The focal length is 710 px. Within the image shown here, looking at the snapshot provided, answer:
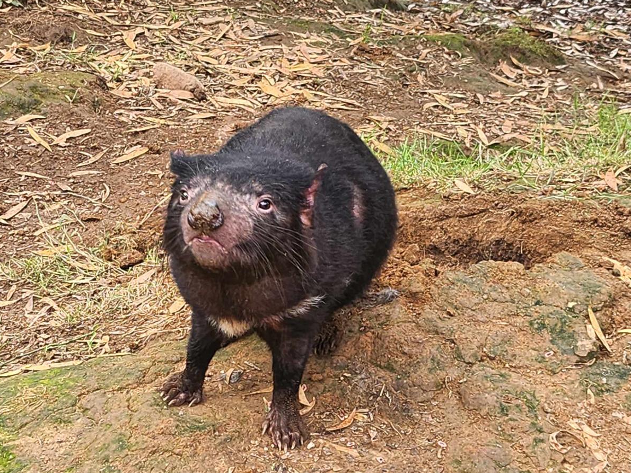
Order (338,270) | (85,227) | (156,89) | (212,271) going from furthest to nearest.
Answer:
(156,89) → (85,227) → (338,270) → (212,271)

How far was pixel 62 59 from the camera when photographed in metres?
5.60

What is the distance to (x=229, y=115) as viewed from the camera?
5.31m

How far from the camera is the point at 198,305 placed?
7.77ft

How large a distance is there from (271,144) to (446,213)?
4.68ft

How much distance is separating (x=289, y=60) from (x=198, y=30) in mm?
925

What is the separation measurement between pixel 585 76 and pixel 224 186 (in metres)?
5.76

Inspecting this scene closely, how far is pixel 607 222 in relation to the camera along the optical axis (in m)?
3.56

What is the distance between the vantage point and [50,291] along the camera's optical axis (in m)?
3.66

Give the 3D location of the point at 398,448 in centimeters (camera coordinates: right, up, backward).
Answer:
(28, -72, -242)

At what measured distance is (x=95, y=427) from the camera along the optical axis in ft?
8.19

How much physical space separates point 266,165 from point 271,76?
3865mm

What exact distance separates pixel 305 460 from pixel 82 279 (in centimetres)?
188

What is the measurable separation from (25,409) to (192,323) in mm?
701

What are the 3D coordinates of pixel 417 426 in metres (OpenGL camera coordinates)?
(0.36, -0.68, -2.52)

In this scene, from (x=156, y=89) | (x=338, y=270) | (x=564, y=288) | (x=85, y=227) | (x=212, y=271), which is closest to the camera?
(x=212, y=271)

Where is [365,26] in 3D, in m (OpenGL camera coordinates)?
(0.50, 2.09, -7.09)

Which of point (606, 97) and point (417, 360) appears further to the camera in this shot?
point (606, 97)

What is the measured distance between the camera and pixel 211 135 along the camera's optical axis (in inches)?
198

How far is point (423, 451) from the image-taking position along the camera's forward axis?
239 cm

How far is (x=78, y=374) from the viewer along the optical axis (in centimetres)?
286

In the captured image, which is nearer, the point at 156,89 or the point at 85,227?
the point at 85,227

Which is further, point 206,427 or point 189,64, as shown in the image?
point 189,64
